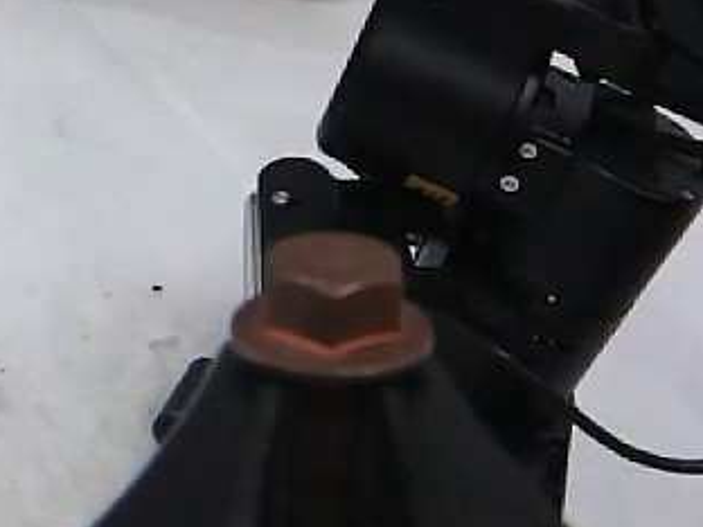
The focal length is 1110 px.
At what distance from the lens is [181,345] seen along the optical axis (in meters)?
0.43

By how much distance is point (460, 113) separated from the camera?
29.4 centimetres

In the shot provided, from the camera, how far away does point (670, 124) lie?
0.31 m

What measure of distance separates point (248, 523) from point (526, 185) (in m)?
0.22

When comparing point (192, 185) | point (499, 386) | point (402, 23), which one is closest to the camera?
point (402, 23)

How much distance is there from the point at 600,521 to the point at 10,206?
10.84 inches

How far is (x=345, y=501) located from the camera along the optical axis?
0.358 feet

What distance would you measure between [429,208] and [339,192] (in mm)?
28

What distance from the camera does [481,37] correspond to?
0.946 feet

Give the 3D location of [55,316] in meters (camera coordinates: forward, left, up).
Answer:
(0.413, 0.109, -0.019)

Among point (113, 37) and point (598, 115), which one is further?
point (113, 37)

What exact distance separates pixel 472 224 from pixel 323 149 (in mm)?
48

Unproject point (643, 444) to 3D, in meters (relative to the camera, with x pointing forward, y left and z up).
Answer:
(0.541, -0.136, -0.083)

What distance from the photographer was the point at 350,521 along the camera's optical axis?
4.37 inches

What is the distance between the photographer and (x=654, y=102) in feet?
0.95

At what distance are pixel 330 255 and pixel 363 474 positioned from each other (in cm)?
2.1

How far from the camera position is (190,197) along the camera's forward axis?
0.51 metres

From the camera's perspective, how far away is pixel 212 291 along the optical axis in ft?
1.53

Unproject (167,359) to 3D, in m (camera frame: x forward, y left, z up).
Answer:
(0.427, 0.070, -0.036)

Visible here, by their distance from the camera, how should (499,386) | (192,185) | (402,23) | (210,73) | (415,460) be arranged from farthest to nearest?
(210,73)
(192,185)
(499,386)
(402,23)
(415,460)

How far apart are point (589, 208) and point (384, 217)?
62 millimetres

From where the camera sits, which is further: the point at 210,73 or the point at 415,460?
the point at 210,73

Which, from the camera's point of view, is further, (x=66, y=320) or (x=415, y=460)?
(x=66, y=320)
